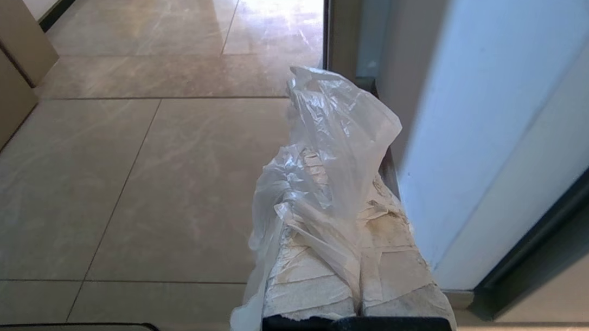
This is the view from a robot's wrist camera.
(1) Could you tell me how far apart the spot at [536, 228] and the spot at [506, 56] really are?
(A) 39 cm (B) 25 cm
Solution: B
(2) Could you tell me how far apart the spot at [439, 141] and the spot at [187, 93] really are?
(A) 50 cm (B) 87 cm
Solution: B
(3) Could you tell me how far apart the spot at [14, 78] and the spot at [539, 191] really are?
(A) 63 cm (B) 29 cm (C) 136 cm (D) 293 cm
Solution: C
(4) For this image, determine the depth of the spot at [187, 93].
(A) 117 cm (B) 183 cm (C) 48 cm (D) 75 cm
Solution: A
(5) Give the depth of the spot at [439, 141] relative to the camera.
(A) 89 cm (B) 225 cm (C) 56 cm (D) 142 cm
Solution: C
